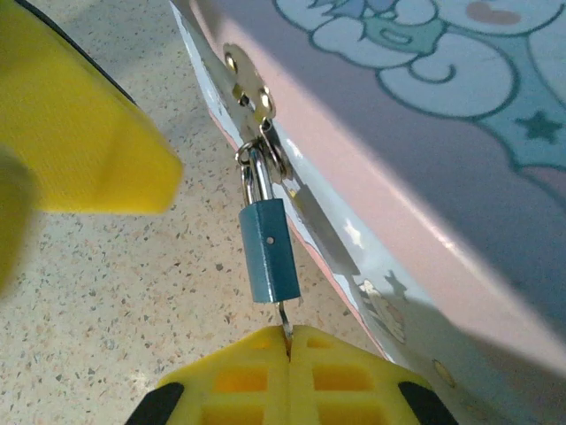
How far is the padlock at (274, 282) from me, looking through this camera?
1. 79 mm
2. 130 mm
1.
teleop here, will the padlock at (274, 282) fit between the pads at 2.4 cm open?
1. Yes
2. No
1.
